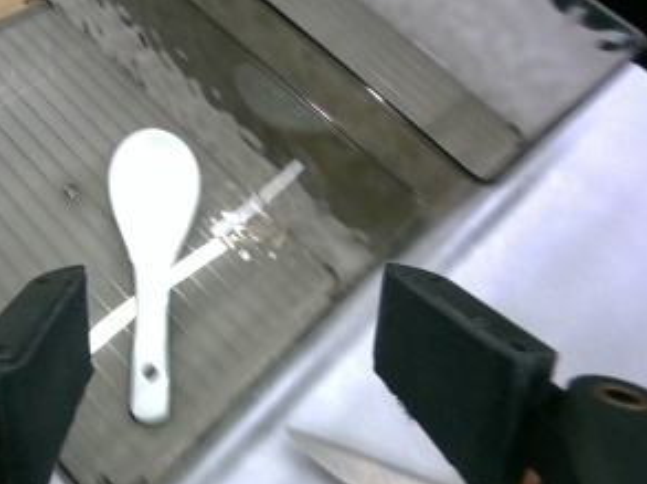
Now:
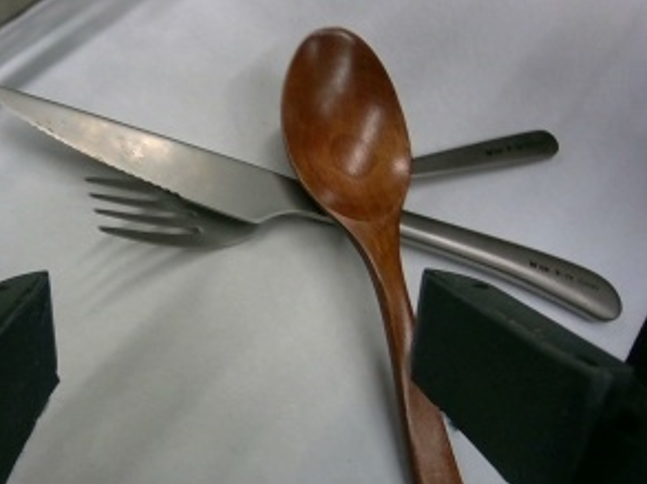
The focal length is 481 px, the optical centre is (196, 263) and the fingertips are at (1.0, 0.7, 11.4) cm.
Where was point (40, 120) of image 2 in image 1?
[328, 461]
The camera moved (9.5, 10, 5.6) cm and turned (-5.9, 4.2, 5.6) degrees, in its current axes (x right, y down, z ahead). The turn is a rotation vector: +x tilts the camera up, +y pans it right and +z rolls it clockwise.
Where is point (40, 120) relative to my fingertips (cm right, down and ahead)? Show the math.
Same point in image 1: (328, 461)
Lens distortion: small
With the camera's turn undone = (328, 461) rotated by (5.9, -4.2, -5.6) degrees = (302, 391)
Disparity in y = 391 - 120 = 271 px
Pixels from centre = 391 - 263 = 128 px
Depth = (focal length * move down - pixels from centre * move ahead) / disparity = (481 * 10 - 128 * 5.6) / 271 = (4810 - 716.8) / 271 = 4093.2 / 271 = 15.1 cm
Right of the camera = (x - centre x) * depth / focal length = (40 - 196) * 15.1 / 481 = -4.9 cm
Down from the camera = (y - centre y) * depth / focal length = (120 - 263) * 15.1 / 481 = -4.5 cm
Offset = (right, down, depth) - fingertips = (-4.9, -4.5, 15.1) - (1.0, 0.7, 11.4) = (-5.9, -5.2, 3.7) cm
Between the fingers? no
